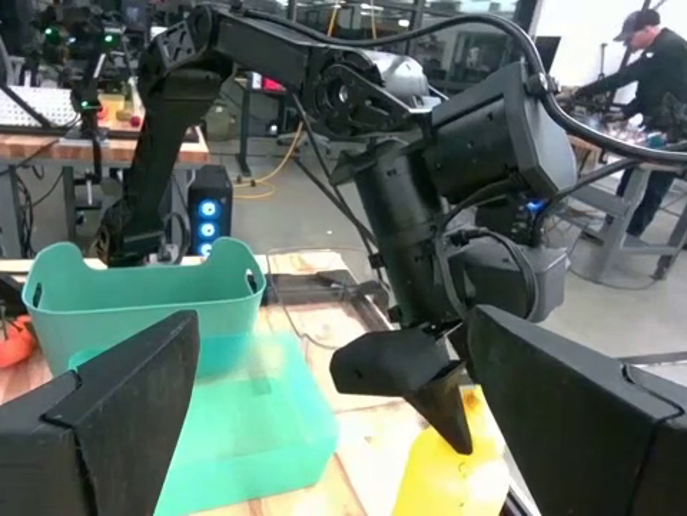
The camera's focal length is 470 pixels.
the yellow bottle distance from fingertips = 0.268 m
